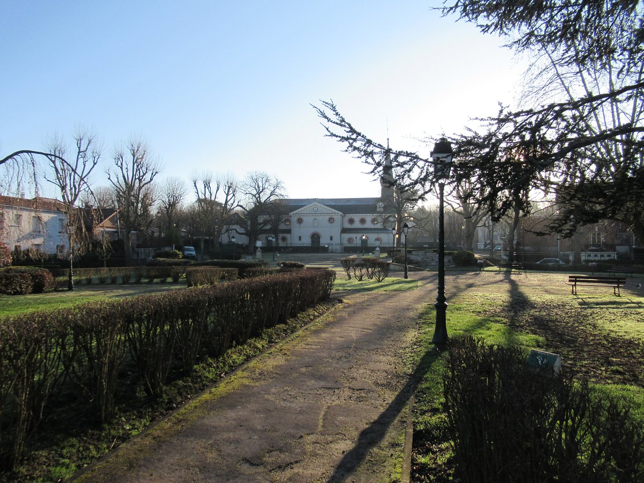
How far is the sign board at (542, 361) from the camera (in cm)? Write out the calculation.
Edge pixels: (527, 356), (561, 367)
Actual size: about 36.4 cm
Apparent size = sqrt((561 - 527)^2 + (367 - 356)^2) = 36 px
Focal length: about 410 px
Distance from the camera = focal length * actual size / apparent size = 410 * 36.4 / 36 = 414.6 cm
